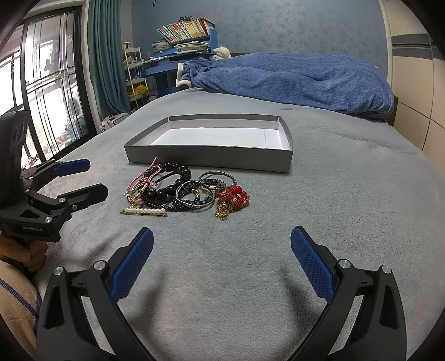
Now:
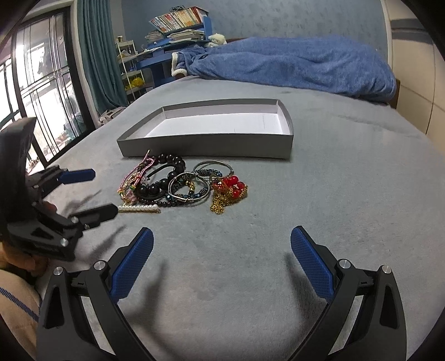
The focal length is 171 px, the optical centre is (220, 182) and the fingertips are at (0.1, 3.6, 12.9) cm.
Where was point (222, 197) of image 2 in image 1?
[227, 204]
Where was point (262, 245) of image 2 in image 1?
[262, 248]
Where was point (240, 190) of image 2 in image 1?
[243, 198]
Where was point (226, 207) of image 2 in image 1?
[230, 214]
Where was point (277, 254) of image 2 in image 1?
[276, 257]
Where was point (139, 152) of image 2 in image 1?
[145, 159]
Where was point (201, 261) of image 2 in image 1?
[206, 262]
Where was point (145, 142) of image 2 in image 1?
[150, 150]
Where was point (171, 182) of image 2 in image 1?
[178, 189]
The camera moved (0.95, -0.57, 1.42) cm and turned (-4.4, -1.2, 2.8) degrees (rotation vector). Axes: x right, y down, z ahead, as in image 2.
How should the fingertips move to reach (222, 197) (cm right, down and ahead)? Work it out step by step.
In image 1: (227, 204)
Lens distortion: small
Corrected for the turn = (227, 204) rotated by (4.4, 1.2, -2.8) degrees = (231, 190)
Parallax in x = 231 - 222 = 9 px, too small to triangulate
Depth ~ 17.7 cm
Right of the camera = (x - centre x) * depth / focal length = (222 - 220) * 17.7 / 171 = 0.2 cm
Down from the camera = (y - centre y) * depth / focal length = (197 - 182) * 17.7 / 171 = 1.6 cm
From the fingertips = (right, down, depth) - fingertips = (0.2, 1.6, 17.7) - (0.1, 3.6, 12.9) = (0.1, -2.0, 4.8) cm
Between the fingers? no
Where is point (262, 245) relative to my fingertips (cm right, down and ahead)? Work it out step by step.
In image 1: (262, 248)
Lens distortion: too large to triangulate
Depth ~ 13.5 cm
Right of the camera ~ 3.5 cm
Down from the camera ~ 5.3 cm
From the fingertips = (right, down, depth) - fingertips = (3.5, 5.3, 13.5) - (0.1, 3.6, 12.9) = (3.4, 1.7, 0.6) cm
Between the fingers? maybe
